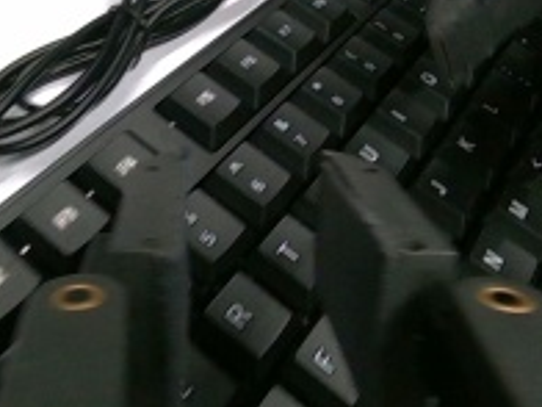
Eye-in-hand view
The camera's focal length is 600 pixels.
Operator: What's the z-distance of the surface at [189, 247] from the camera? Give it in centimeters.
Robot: 12.7 centimeters
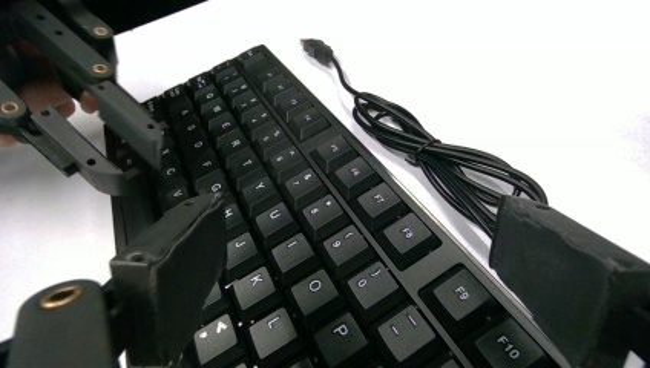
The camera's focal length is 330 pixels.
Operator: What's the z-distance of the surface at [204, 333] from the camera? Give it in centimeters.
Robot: 12.0 centimeters
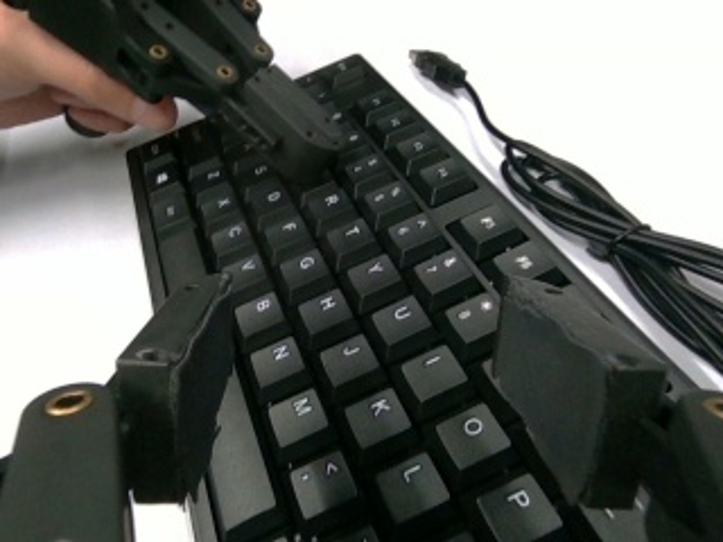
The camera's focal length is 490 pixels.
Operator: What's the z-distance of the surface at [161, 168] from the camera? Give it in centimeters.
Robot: 21.4 centimeters
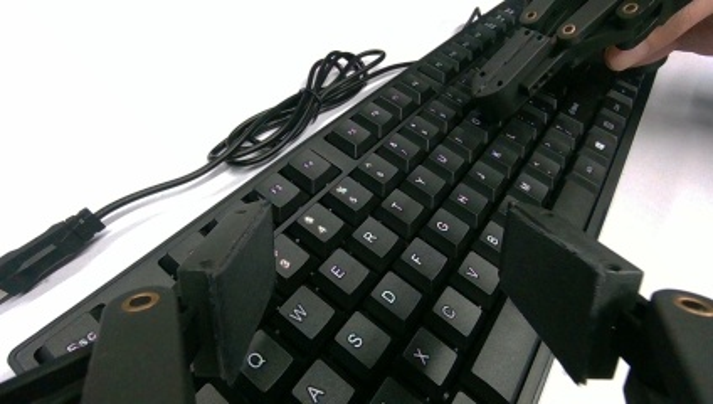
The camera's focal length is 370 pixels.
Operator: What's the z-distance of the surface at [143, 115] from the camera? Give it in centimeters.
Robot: 19.2 centimeters
